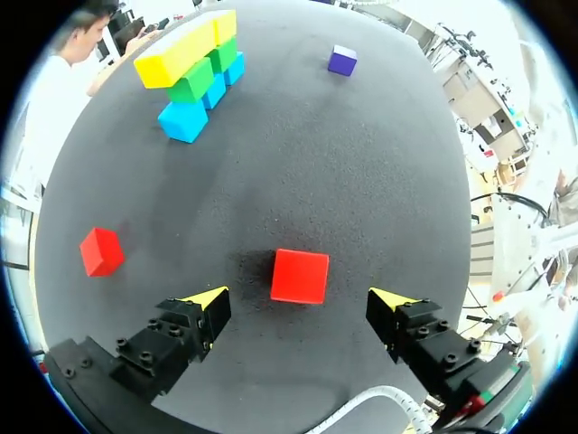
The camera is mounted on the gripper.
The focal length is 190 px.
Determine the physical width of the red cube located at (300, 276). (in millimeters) 31 mm.
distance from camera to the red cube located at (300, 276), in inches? 4.0 in.
